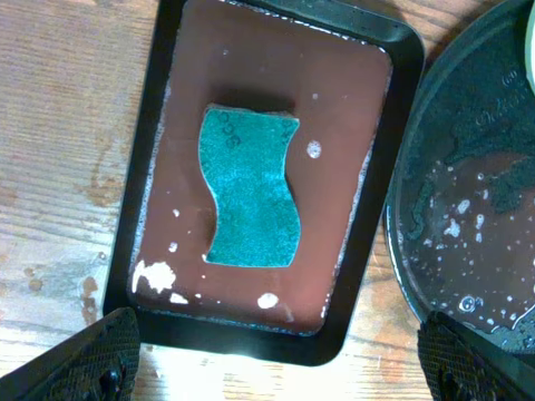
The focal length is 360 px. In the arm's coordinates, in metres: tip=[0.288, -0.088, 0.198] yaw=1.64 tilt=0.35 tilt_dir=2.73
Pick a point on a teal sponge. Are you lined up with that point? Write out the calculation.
Teal sponge: pixel (250, 183)
Going straight down, the gripper lands at: (238, 212)
Error right in the picture ≈ 0.009 m
Error up in the picture ≈ 0.021 m
Picture right, in the arm's axes = (cos(yaw), sin(yaw)) = (cos(1.64), sin(1.64)) = (-0.069, 0.998)
Picture up, in the arm's axes = (-sin(yaw), cos(yaw)) = (-0.998, -0.069)
Move = error right · picture right + error up · picture up = 0.009 · (-0.069, 0.998) + 0.021 · (-0.998, -0.069) = (-0.022, 0.008) m
Target = tip + move = (0.288, -0.088) + (-0.022, 0.008) = (0.266, -0.080) m
Length of the move = √((-0.022)² + 0.008²) = 0.023 m
Lined up (within 0.02 m)? 0.023 ≥ 0.02, so no
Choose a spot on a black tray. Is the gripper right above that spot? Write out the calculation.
Black tray: pixel (402, 69)
Going straight down, the gripper lands at: (238, 212)
Error right in the picture ≈ 0.133 m
Error up in the picture ≈ 0.112 m
Picture right, in the arm's axes = (cos(yaw), sin(yaw)) = (cos(1.64), sin(1.64)) = (-0.069, 0.998)
Picture up, in the arm's axes = (-sin(yaw), cos(yaw)) = (-0.998, -0.069)
Move = error right · picture right + error up · picture up = 0.133 · (-0.069, 0.998) + 0.112 · (-0.998, -0.069) = (-0.121, 0.125) m
Target = tip + move = (0.288, -0.088) + (-0.121, 0.125) = (0.167, 0.037) m
Length of the move = √((-0.121)² + 0.125²) = 0.174 m
Lined up (within 0.02 m)? 0.174 ≥ 0.02, so no
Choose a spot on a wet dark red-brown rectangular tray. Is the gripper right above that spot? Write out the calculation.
Wet dark red-brown rectangular tray: pixel (354, 111)
Going straight down, the gripper lands at: (238, 212)
Error right in the picture ≈ 0.097 m
Error up in the picture ≈ 0.078 m
Picture right, in the arm's axes = (cos(yaw), sin(yaw)) = (cos(1.64), sin(1.64)) = (-0.069, 0.998)
Picture up, in the arm's axes = (-sin(yaw), cos(yaw)) = (-0.998, -0.069)
Move = error right · picture right + error up · picture up = 0.097 · (-0.069, 0.998) + 0.078 · (-0.998, -0.069) = (-0.085, 0.091) m
Target = tip + move = (0.288, -0.088) + (-0.085, 0.091) = (0.203, 0.003) m
Length of the move = √((-0.085)² + 0.091²) = 0.125 m
Lined up (within 0.02 m)? 0.125 ≥ 0.02, so no
